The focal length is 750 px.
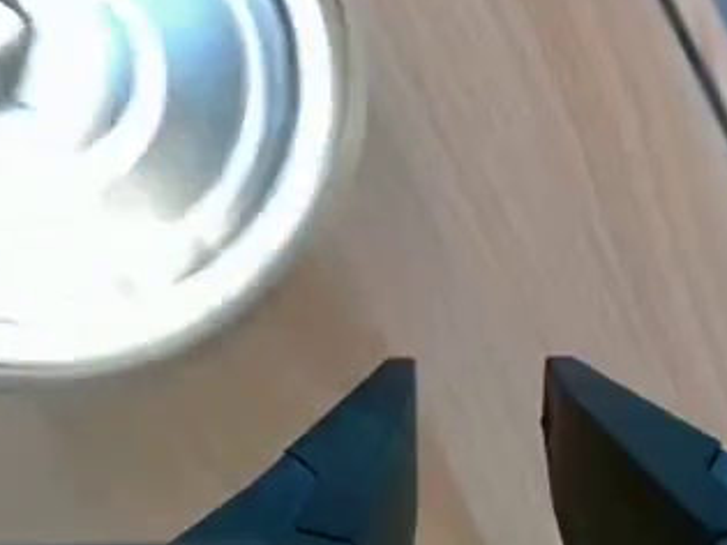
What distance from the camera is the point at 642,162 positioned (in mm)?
151

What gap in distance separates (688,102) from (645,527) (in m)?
0.112

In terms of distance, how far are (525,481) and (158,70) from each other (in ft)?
0.348

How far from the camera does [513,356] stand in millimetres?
146

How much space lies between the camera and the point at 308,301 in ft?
0.475

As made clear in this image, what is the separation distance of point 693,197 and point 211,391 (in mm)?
104

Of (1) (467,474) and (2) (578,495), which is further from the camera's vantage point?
(1) (467,474)

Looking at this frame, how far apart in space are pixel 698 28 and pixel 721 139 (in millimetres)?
25

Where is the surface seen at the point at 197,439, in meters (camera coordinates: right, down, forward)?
(-0.030, 0.031, 0.142)

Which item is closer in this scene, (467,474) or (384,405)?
(384,405)

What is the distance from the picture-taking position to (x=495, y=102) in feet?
0.491

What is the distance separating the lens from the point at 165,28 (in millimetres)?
146

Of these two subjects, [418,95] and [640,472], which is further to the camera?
[418,95]

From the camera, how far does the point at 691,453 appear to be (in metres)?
0.072

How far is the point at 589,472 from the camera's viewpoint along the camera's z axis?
83mm

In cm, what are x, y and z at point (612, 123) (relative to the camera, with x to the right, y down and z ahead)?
(5.2, -3.1, 15.1)

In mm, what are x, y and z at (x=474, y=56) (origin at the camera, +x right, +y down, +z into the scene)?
(23, -44, 150)

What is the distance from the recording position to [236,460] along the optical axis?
142 mm

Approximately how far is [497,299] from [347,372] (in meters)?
0.033

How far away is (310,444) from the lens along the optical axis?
0.078 meters

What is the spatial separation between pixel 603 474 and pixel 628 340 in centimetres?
7.5
